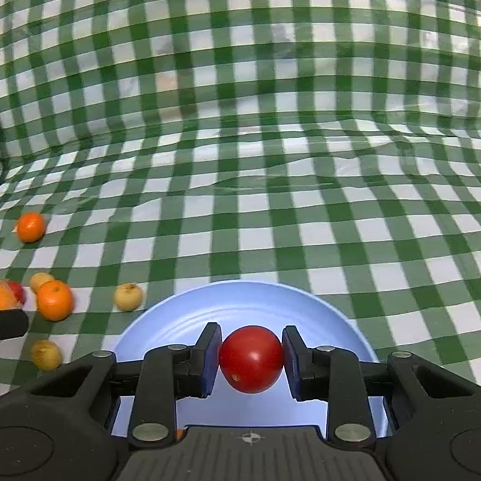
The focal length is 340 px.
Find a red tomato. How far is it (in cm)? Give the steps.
Position in the image: (251, 355)
Endpoints: (251, 325), (251, 393)
Size in the image = 393 − 325 = 68 px
Real size ≈ 2.8 cm
Distance = focal length × real size ÷ size in the image = 340 × 2.8 ÷ 68 = 14.0 cm
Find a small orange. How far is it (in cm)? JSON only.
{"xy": [54, 299], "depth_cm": 28.0}
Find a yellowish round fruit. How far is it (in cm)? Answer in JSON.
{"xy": [129, 295], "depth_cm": 28.9}
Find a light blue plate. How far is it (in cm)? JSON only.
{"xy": [233, 304], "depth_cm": 28.0}
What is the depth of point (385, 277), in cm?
30.6
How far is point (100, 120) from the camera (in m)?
0.499
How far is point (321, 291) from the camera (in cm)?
30.1
